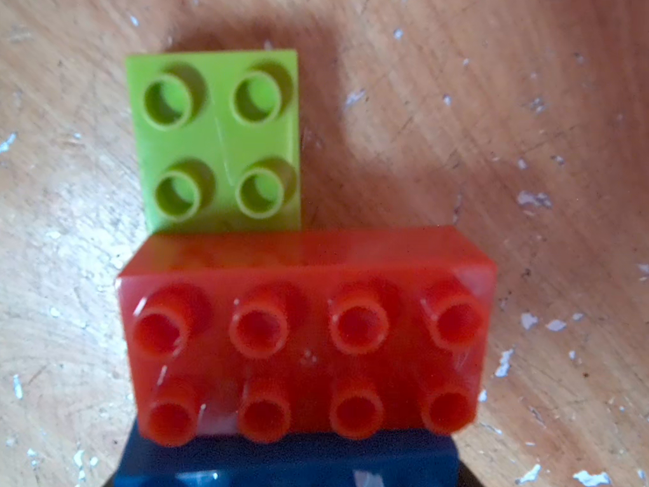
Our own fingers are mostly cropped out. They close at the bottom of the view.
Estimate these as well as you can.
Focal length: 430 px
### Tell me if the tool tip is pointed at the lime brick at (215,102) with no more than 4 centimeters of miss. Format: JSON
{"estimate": false}

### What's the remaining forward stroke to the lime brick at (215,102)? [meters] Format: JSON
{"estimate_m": 0.020}

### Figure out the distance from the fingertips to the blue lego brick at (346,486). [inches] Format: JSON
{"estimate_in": 0.9}

